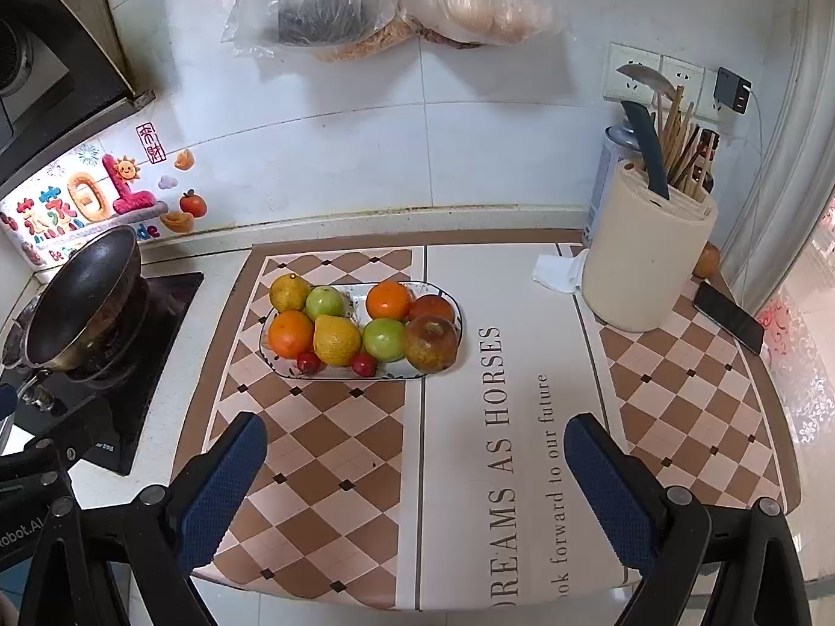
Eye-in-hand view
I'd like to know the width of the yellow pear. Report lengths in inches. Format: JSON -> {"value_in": 2.4}
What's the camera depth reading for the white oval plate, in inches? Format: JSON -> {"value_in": 18.6}
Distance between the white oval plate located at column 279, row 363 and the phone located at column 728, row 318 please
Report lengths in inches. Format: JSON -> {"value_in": 27.8}
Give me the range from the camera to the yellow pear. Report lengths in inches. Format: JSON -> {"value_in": 17.1}
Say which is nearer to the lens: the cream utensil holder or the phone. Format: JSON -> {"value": "cream utensil holder"}
